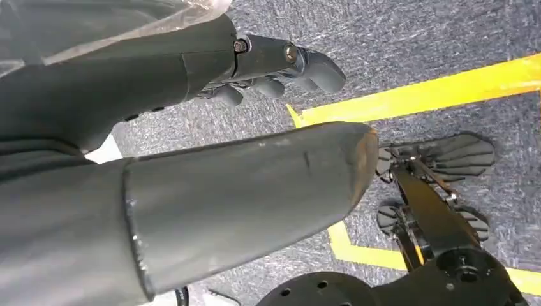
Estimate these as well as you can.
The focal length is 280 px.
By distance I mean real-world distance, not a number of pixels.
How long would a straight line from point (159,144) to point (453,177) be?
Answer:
100.5 cm
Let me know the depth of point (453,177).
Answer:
54.1 cm
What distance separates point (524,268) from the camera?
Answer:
56.2 cm
